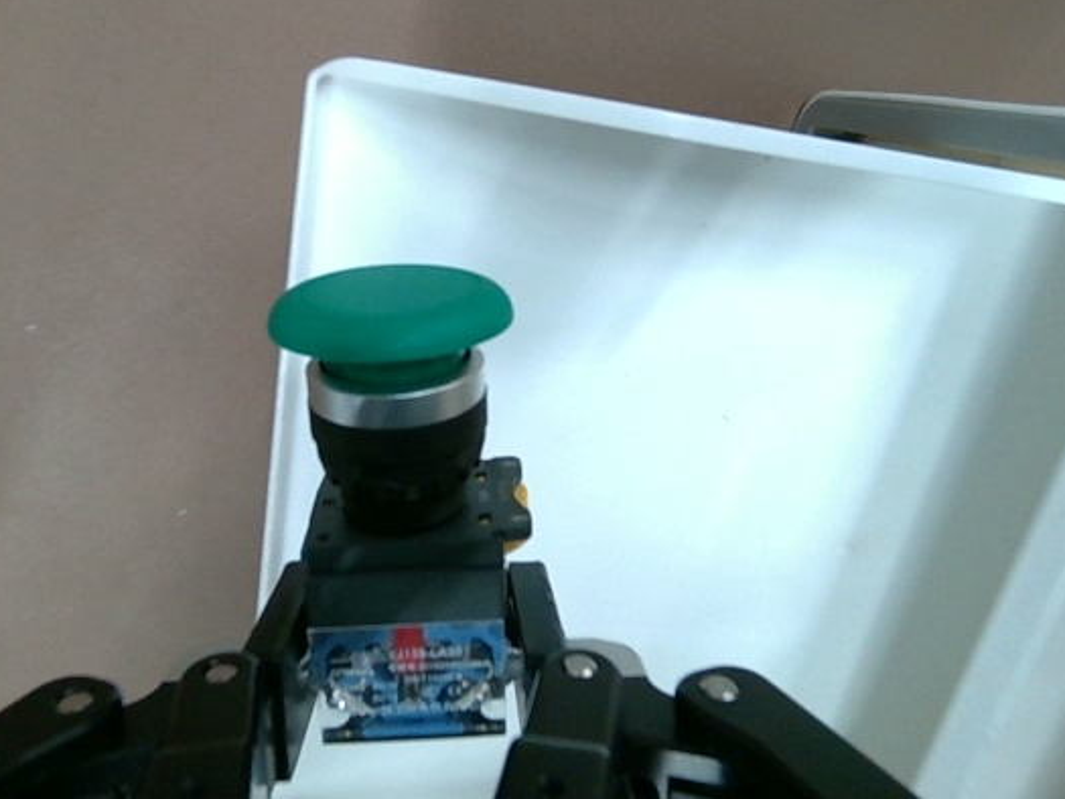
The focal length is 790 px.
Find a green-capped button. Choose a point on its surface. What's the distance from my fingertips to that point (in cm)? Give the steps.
Where the fingertips would meet: pixel (415, 601), depth ≈ 16.4 cm
Green-capped button: pixel (392, 327), depth ≈ 12.4 cm
Ahead = object depth − fingertip depth = 12.4 − 16.4 = -4.0 cm
Right of the fingertips ≈ -0.1 cm
Down from the fingertips ≈ -5.8 cm
Total distance = √(ahead² + right² + down²) = √((-4.0)² + (-0.1)² + (-5.8)²) = 7.0 cm
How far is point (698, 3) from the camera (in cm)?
27.8
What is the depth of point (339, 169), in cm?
20.7
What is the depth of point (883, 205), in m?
0.22
